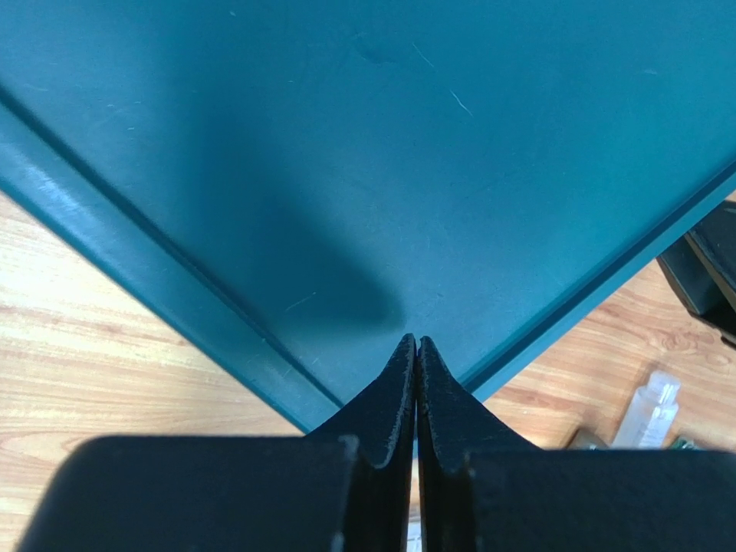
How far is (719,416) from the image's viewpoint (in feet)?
1.838

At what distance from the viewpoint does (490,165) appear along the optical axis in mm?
147

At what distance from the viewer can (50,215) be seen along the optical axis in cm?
11.4

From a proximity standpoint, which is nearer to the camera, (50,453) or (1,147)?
(1,147)

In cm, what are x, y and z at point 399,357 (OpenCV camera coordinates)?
(0.8, 2.0, 12.4)

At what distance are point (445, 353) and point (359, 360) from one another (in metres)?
0.031

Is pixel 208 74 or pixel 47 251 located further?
pixel 47 251

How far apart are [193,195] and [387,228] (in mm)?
51

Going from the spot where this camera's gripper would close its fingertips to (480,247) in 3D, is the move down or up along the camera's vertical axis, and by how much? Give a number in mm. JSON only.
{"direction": "up", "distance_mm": 30}

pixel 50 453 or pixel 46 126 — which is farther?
pixel 50 453

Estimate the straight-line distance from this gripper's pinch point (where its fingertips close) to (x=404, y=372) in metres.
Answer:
0.037

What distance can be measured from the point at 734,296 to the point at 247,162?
0.212 metres

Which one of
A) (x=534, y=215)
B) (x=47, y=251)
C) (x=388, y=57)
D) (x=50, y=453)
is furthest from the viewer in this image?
(x=50, y=453)

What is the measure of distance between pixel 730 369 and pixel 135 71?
63.9cm

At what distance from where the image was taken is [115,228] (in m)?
0.119

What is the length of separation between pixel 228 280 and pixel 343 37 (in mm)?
67

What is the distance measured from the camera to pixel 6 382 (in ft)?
0.953

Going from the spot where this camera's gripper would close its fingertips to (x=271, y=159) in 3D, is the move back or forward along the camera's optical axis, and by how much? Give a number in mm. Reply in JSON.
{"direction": "back", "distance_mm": 23}

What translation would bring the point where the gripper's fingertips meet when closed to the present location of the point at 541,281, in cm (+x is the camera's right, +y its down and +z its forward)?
(4.6, -1.9, 2.1)

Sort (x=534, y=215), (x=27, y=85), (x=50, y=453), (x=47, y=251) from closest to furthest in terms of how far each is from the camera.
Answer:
(x=27, y=85) → (x=534, y=215) → (x=47, y=251) → (x=50, y=453)

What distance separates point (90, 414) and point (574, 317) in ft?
0.933

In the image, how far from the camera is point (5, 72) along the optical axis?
0.340ft

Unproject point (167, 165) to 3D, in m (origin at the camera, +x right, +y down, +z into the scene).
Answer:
(-0.045, -0.025, 0.119)

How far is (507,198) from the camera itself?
15.2cm

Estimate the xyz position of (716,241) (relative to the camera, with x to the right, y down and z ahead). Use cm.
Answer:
(15.3, -1.5, 20.3)

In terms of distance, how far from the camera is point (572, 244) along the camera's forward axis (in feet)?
0.549

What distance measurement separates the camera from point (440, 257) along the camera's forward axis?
0.500 ft
